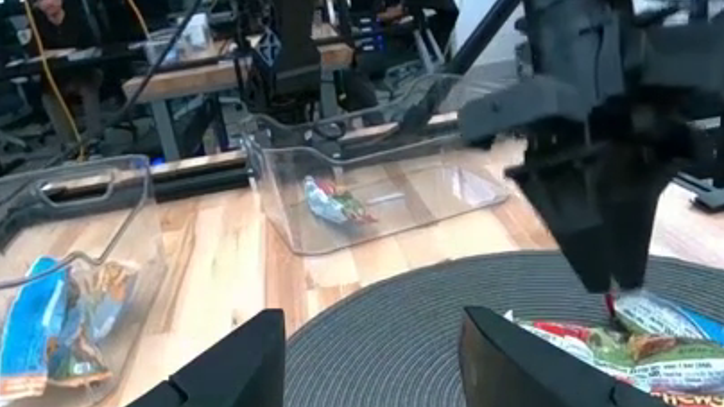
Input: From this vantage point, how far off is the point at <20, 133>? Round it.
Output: About 341 centimetres
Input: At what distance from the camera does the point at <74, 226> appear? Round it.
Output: About 67 centimetres
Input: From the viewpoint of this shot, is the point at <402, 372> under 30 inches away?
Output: Yes
